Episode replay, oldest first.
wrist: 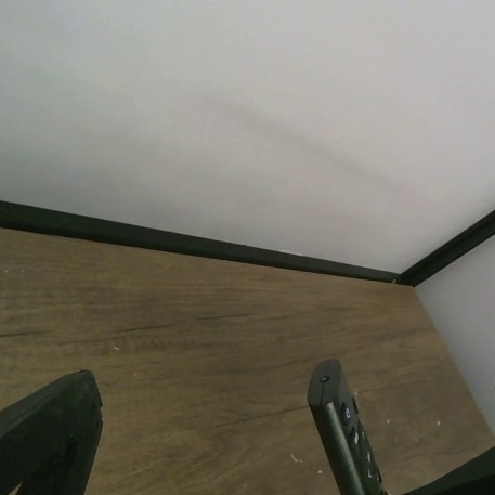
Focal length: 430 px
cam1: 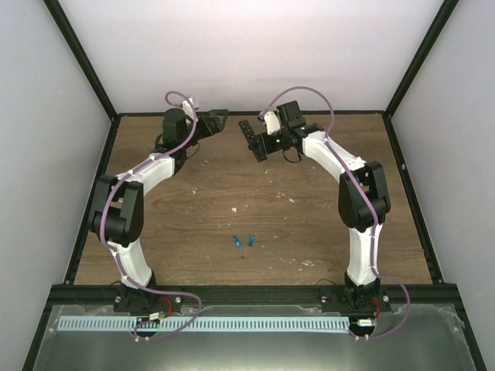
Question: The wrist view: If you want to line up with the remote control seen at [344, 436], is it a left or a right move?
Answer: Right.

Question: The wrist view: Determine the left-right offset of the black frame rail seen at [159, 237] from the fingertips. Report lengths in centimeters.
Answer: Estimate: 14.2 cm left.

